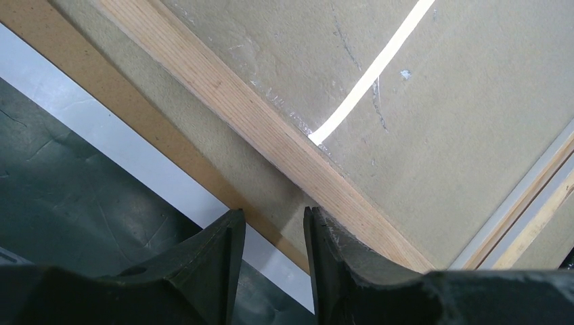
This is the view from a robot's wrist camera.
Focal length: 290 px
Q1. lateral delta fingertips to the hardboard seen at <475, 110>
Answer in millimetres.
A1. right by 126

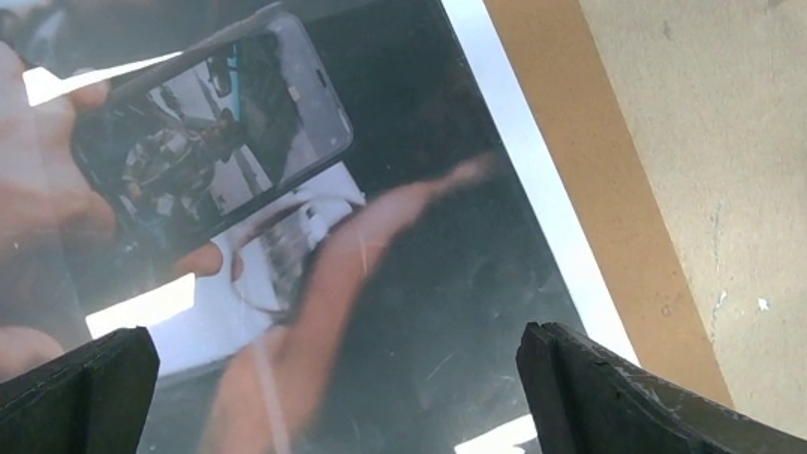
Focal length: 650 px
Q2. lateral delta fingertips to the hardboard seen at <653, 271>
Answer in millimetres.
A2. right by 135

